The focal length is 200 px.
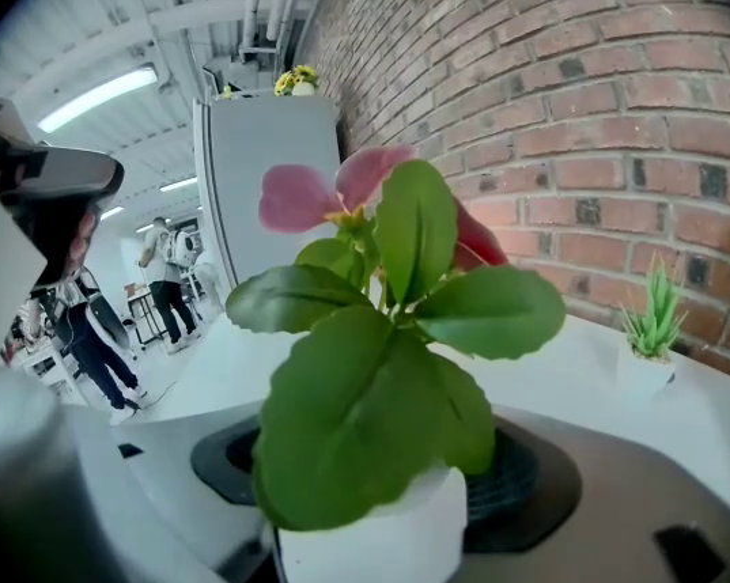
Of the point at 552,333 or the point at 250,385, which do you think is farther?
the point at 250,385

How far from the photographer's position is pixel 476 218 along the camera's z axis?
397mm

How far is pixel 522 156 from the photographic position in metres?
0.264

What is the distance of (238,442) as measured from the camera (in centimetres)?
5.7

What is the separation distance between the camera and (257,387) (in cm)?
24.8

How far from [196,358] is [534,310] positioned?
1.696ft

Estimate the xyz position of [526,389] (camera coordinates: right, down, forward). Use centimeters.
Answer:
(16.3, 10.0, 15.9)

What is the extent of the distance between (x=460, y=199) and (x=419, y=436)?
49.2 cm

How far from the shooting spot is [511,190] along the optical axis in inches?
12.09

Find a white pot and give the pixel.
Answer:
[374, 560]

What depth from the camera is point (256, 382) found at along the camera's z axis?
0.850ft

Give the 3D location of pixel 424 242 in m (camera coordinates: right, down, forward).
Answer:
(0.024, -0.020, 0.081)

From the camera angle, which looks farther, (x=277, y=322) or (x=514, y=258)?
(x=514, y=258)

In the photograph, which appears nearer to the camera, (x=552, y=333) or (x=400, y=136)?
(x=552, y=333)

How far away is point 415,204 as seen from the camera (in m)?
0.080

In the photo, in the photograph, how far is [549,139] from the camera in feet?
0.690

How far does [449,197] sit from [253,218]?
813 mm

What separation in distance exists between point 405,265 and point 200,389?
356mm
